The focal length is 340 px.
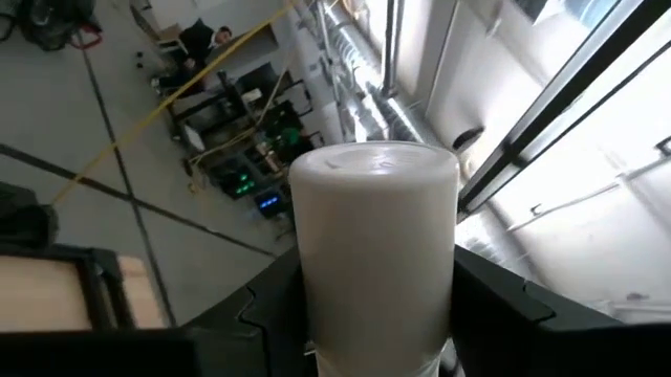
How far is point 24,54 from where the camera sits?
220.0cm

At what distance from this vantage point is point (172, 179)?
341.2 centimetres

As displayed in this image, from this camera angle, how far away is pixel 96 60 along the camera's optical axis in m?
3.142

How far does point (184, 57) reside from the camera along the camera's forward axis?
437.1 cm

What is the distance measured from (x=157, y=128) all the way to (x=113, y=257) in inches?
140.02

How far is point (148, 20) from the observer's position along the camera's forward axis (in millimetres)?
4319

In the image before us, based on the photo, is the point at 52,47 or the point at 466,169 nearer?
the point at 52,47

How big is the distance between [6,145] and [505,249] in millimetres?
4364

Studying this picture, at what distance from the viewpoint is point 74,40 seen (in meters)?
2.710

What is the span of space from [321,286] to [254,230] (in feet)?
17.565

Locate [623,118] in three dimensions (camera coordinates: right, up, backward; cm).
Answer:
(180.3, 46.4, -212.2)

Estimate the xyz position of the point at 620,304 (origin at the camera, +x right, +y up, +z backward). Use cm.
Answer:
(250.8, -99.8, -298.6)

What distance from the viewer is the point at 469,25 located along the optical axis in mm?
2985

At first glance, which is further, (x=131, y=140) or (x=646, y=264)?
(x=131, y=140)

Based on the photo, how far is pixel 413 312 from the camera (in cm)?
7.8

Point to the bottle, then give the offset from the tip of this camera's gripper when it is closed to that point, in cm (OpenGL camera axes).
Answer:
(375, 251), offset (-0.2, 0.6, 3.7)

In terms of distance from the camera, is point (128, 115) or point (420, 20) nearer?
point (128, 115)

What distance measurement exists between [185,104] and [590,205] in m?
4.606
